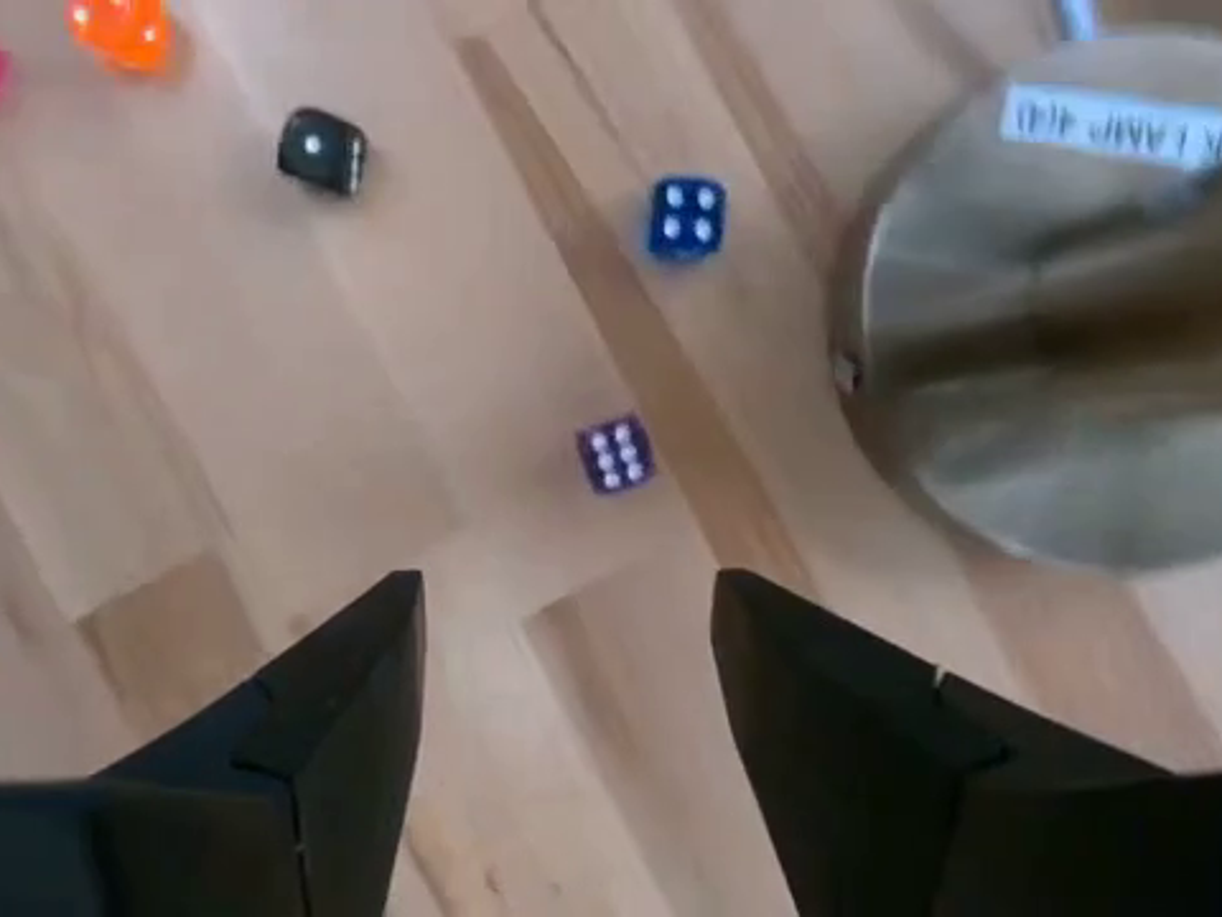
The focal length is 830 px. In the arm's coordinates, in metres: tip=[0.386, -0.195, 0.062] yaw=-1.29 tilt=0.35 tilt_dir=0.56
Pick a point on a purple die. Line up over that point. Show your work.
Purple die: at (614, 444)
Where the gripper would land: (586, 537)
Error right in the picture ≈ 0.006 m
Error up in the picture ≈ 0.019 m
Picture right, in the arm's axes = (cos(yaw), sin(yaw)) = (cos(-1.29), sin(-1.29)) = (0.277, -0.961)
Picture up, in the arm's axes = (-sin(yaw), cos(yaw)) = (0.961, 0.277)
Move = error right * picture right + error up * picture up = 0.006 * (0.277, -0.961) + 0.019 * (0.961, 0.277) = (0.020, -0.001) m
New position = tip + move = (0.386, -0.195) + (0.020, -0.001) = (0.406, -0.196) m
Length of the move = sqrt(0.020^2 + (-0.001)^2) = 0.02002 m
Already lined up (within 0.02 m)? 0.02002 >= 0.02, so no
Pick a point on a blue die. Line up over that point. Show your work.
Blue die: at (686, 199)
Where the gripper would land: (586, 537)
Error right in the picture ≈ 0.019 m
Error up in the picture ≈ 0.066 m
Picture right, in the arm's axes = (cos(yaw), sin(yaw)) = (cos(-1.29), sin(-1.29)) = (0.277, -0.961)
Picture up, in the arm's axes = (-sin(yaw), cos(yaw)) = (0.961, 0.277)
Move = error right * picture right + error up * picture up = 0.019 * (0.277, -0.961) + 0.066 * (0.961, 0.277) = (0.069, 0.000) m
New position = tip + move = (0.386, -0.195) + (0.069, 0.000) = (0.455, -0.195) m
Length of the move = sqrt(0.069^2 + 0.000^2) = 0.069 m
Already lined up (within 0.02 m)? 0.069 >= 0.02, so no
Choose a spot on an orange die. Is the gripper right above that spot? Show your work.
Orange die: at (126, 42)
Where the gripper would land: (586, 537)
Error right in the picture ≈ -0.093 m
Error up in the picture ≈ 0.101 m
Picture right, in the arm's axes = (cos(yaw), sin(yaw)) = (cos(-1.29), sin(-1.29)) = (0.277, -0.961)
Picture up, in the arm's axes = (-sin(yaw), cos(yaw)) = (0.961, 0.277)
Move = error right * picture right + error up * picture up = -0.093 * (0.277, -0.961) + 0.101 * (0.961, 0.277) = (0.071, 0.117) m
New position = tip + move = (0.386, -0.195) + (0.071, 0.117) = (0.457, -0.078) m
Length of the move = sqrt(0.071^2 + 0.117^2) = 0.137 m
Lined up (within 0.02 m)? 0.137 >= 0.02, so no
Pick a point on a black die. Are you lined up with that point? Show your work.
Black die: at (324, 141)
Where the gripper would land: (586, 537)
Error right in the picture ≈ -0.051 m
Error up in the picture ≈ 0.078 m
Picture right, in the arm's axes = (cos(yaw), sin(yaw)) = (cos(-1.29), sin(-1.29)) = (0.277, -0.961)
Picture up, in the arm's axes = (-sin(yaw), cos(yaw)) = (0.961, 0.277)
Move = error right * picture right + error up * picture up = -0.051 * (0.277, -0.961) + 0.078 * (0.961, 0.277) = (0.061, 0.071) m
New position = tip + move = (0.386, -0.195) + (0.061, 0.071) = (0.447, -0.124) m
Length of the move = sqrt(0.061^2 + 0.071^2) = 0.094 m
Lined up (within 0.02 m)? 0.094 >= 0.02, so no
